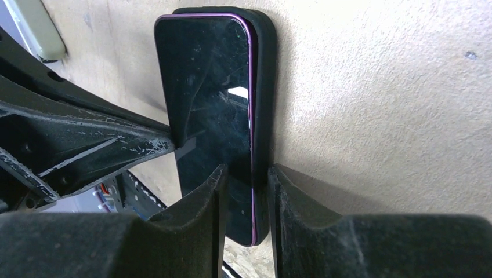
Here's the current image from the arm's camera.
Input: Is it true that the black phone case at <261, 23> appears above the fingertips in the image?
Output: yes
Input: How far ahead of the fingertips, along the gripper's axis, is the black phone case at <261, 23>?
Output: 1.1in
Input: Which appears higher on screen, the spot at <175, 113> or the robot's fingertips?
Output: the spot at <175, 113>
